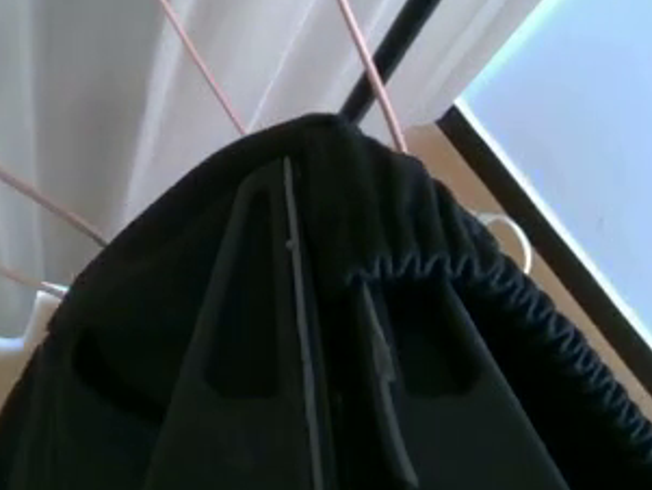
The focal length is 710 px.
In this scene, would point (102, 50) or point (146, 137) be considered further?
point (146, 137)

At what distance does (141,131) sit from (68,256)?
1.298ft

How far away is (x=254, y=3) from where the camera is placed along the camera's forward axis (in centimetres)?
86.2

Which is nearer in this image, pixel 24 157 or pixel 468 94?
pixel 24 157

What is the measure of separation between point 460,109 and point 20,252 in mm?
1200

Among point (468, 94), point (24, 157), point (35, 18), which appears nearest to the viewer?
point (35, 18)

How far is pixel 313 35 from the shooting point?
1038 millimetres

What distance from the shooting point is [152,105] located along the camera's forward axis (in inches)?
34.05

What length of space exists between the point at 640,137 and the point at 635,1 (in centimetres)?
27.9

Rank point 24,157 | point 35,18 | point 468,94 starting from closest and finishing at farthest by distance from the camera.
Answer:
point 35,18 < point 24,157 < point 468,94

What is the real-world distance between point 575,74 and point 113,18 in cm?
114.4

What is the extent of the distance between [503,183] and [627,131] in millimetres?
365

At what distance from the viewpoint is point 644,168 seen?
1532 mm

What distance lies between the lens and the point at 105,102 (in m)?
0.832

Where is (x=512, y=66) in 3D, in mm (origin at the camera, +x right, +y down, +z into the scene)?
(428, -417, 1666)

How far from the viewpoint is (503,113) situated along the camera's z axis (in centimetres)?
174.7

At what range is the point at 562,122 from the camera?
1.633 meters

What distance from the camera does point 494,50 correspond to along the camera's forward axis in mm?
1656

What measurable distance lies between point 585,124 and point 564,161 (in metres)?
0.110

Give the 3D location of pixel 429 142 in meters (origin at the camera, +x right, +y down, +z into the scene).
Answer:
(0.268, -0.272, 1.874)

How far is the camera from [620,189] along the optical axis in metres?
1.596

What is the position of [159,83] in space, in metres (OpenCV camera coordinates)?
(-0.201, -0.195, 0.829)

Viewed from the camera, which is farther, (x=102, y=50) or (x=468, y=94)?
(x=468, y=94)
